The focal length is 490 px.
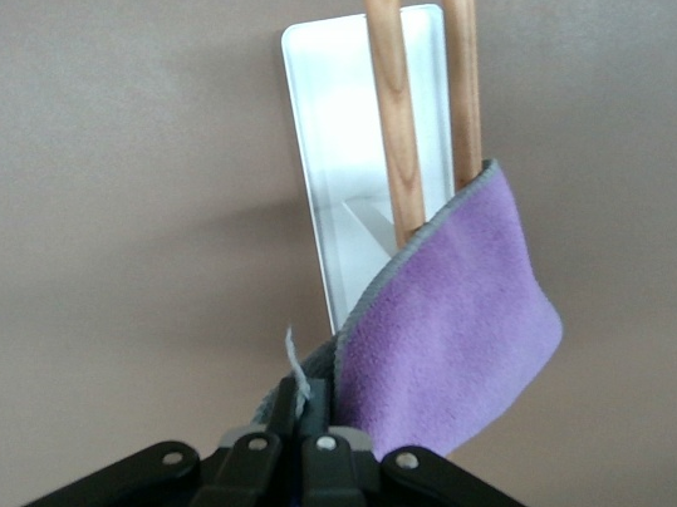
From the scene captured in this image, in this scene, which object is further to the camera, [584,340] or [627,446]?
[627,446]

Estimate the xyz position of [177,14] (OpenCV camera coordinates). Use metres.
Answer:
(-0.099, -0.147, 0.292)

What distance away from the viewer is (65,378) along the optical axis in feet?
1.181

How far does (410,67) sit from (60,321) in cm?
30.2

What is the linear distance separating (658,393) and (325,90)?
0.410 metres

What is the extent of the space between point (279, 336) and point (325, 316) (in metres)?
0.039

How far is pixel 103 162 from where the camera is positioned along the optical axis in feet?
1.031

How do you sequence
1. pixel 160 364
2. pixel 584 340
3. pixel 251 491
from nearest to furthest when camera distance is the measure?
1. pixel 251 491
2. pixel 160 364
3. pixel 584 340

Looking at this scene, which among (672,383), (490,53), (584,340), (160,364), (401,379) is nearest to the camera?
(401,379)

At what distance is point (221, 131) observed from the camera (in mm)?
319

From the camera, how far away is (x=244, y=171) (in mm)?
330

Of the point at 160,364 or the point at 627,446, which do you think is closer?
the point at 160,364

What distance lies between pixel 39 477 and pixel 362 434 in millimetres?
375

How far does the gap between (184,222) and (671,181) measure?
37.5 cm

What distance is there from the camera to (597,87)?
34.8 centimetres

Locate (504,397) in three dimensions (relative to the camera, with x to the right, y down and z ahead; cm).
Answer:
(8.1, 7.0, 24.0)

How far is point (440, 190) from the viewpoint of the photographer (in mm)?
354

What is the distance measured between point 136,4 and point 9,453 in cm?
34.3

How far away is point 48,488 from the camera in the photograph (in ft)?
1.275

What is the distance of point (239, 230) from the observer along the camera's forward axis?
343 mm

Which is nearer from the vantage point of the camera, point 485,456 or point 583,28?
point 583,28

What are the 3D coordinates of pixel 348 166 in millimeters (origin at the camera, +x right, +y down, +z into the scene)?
(7, -61, 338)

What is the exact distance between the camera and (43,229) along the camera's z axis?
1.058 ft
